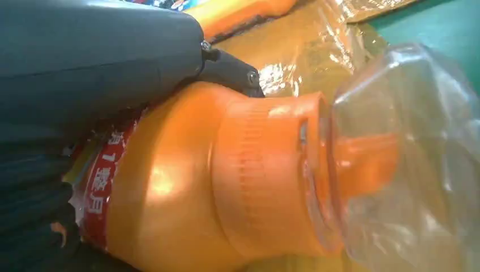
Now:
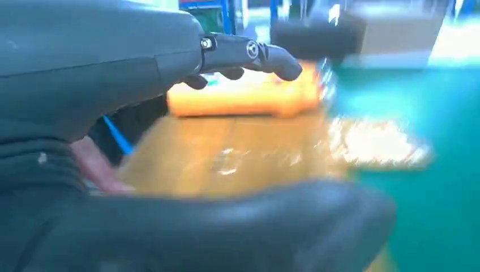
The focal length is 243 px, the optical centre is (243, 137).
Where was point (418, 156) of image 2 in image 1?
out of view
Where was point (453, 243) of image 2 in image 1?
out of view
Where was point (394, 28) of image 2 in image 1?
out of view
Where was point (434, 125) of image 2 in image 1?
out of view
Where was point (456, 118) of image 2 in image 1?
out of view
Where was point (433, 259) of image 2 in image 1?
out of view
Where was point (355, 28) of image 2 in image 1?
out of view
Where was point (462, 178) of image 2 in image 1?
out of view
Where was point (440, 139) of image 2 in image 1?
out of view
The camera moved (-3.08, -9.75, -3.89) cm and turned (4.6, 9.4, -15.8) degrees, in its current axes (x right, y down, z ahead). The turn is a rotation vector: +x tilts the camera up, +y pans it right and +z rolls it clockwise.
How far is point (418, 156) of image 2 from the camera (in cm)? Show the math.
Same point in image 1: out of view, so can't triangulate
Depth: about 33.0 cm
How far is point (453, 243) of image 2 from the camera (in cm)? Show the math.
Same point in image 1: out of view, so can't triangulate
Depth: about 22.7 cm
